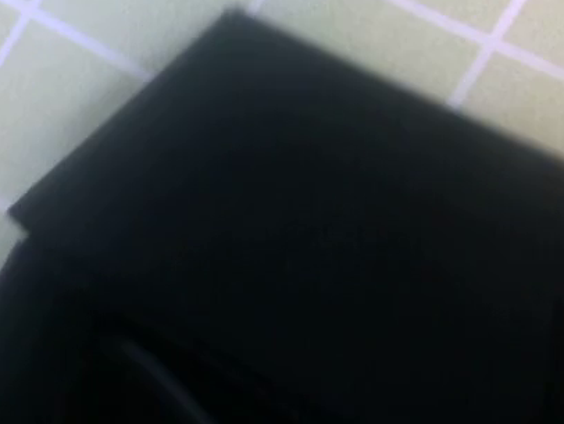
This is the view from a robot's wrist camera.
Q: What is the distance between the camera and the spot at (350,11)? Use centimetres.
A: The spot at (350,11) sits 17.5 centimetres from the camera.
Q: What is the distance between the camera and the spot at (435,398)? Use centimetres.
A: The spot at (435,398) sits 15.2 centimetres from the camera.
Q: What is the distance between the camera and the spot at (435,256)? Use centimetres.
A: The spot at (435,256) sits 15.8 centimetres from the camera.
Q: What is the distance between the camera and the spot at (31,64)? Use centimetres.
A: The spot at (31,64) sits 19.2 centimetres from the camera.
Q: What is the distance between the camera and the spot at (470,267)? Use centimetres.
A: The spot at (470,267) sits 15.5 centimetres from the camera.
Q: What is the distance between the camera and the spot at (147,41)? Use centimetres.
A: The spot at (147,41) sits 18.6 centimetres from the camera.
